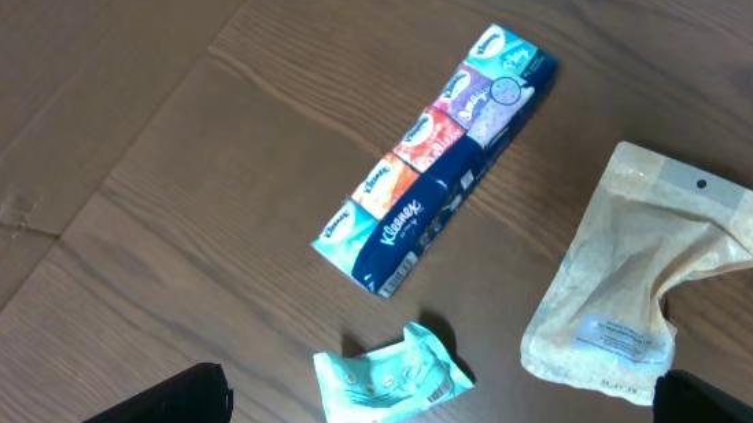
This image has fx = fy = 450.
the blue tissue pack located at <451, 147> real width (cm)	8.0
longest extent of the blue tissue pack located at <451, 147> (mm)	264
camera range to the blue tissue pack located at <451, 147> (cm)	38.5
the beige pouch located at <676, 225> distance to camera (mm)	371
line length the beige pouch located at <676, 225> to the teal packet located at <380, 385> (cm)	28.4
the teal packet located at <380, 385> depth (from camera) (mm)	379
